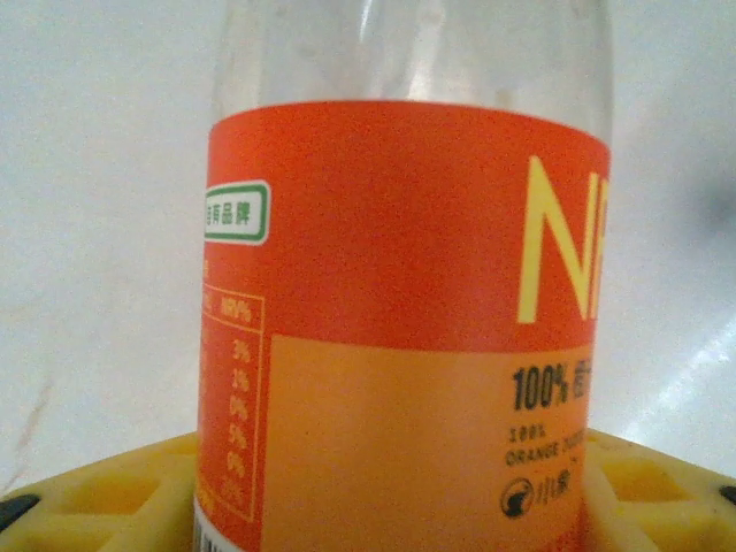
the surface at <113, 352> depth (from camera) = 0.140 metres
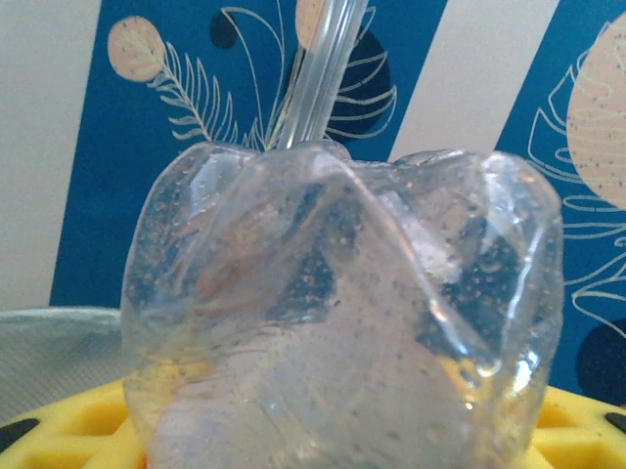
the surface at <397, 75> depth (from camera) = 0.462 metres
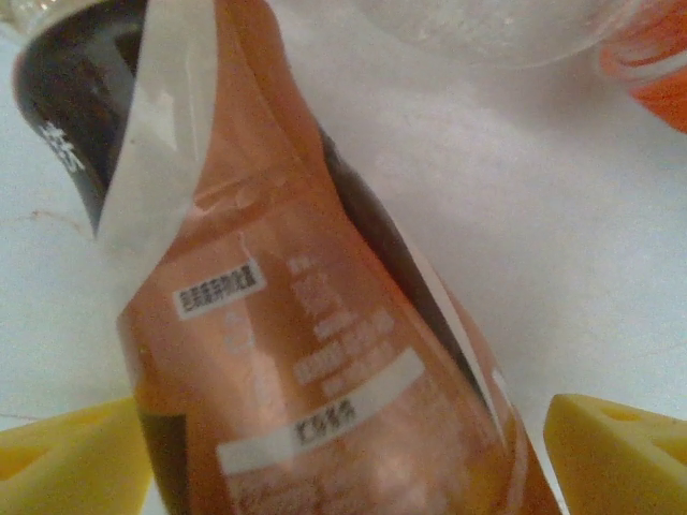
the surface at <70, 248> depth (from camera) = 0.086 metres
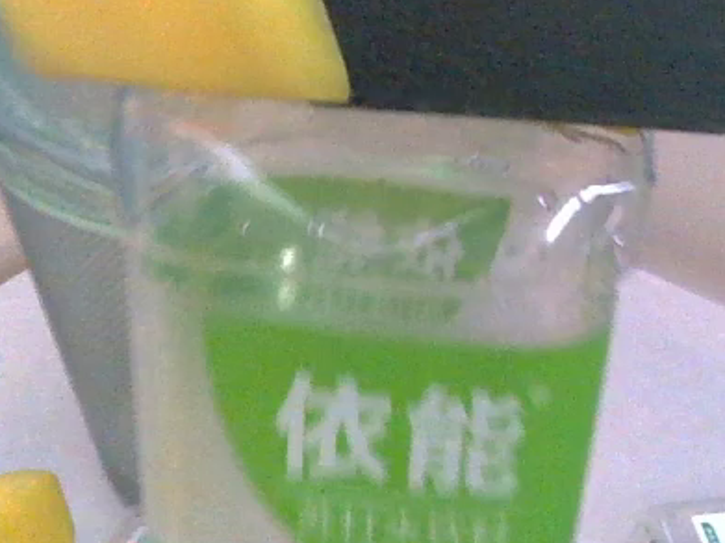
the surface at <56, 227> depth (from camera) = 0.269 metres
